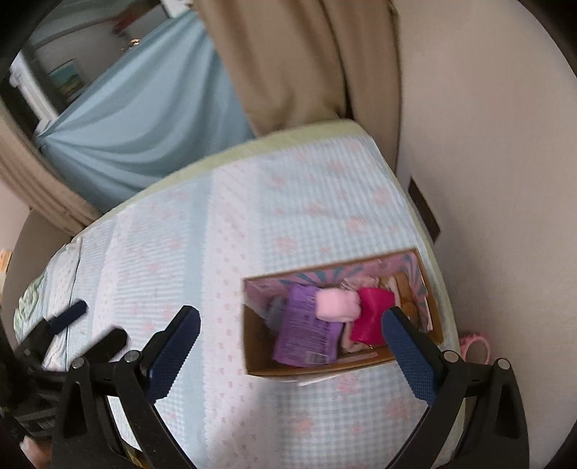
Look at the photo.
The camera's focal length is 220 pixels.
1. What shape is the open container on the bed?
It is rectangular.
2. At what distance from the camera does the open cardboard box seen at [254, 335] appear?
360 mm.
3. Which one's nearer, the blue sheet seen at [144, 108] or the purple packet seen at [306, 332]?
The purple packet.
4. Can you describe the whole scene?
A bed with a pale patterned sheet stands in a room, with an open box of assorted colourful items resting on it. Blue and brown fabric hangs at the far end, and a plain wall is on the right. Dark gripper parts show at the lower edges of the photo.
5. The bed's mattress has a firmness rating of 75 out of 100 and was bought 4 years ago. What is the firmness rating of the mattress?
The mattress has a firmness rating of 75 out of 100.
